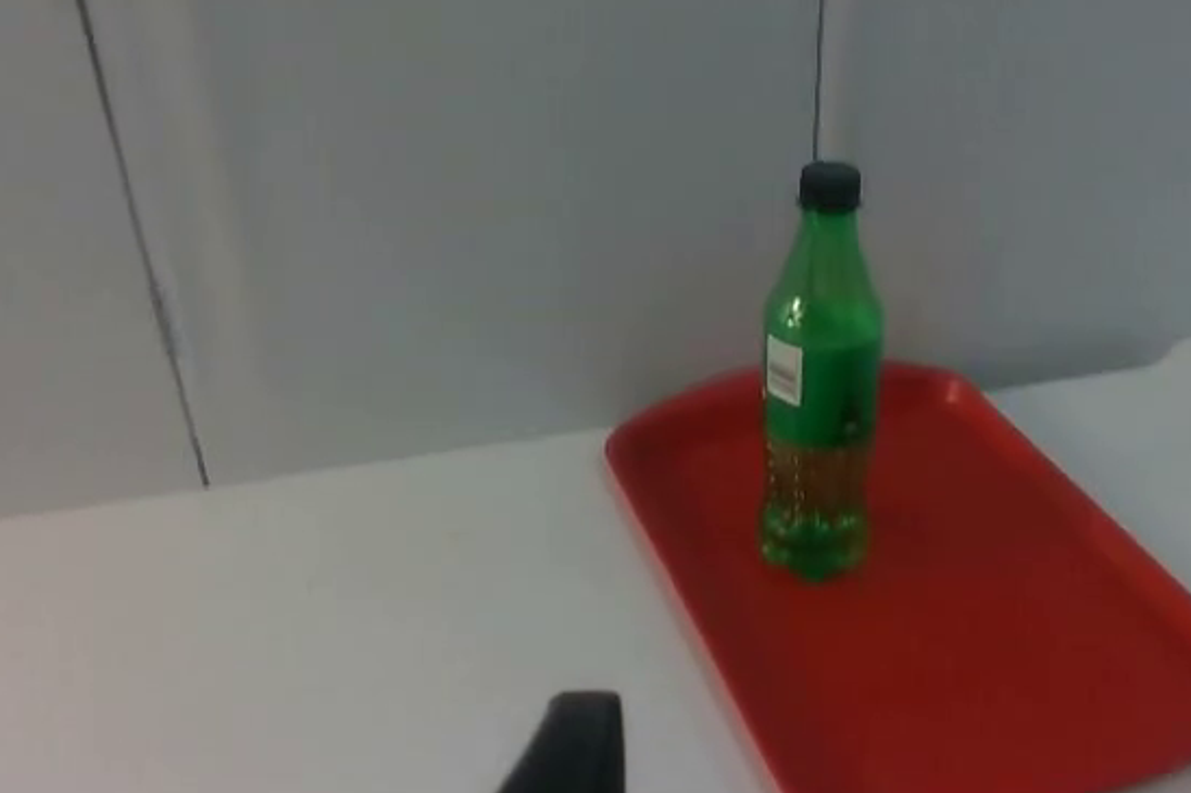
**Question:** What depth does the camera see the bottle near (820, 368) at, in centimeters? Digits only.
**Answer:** 65.6

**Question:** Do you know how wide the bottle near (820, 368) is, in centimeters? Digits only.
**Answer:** 5.8

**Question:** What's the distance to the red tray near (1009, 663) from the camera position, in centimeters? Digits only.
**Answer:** 67.7

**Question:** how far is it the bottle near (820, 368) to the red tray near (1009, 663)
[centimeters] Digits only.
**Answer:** 17.9

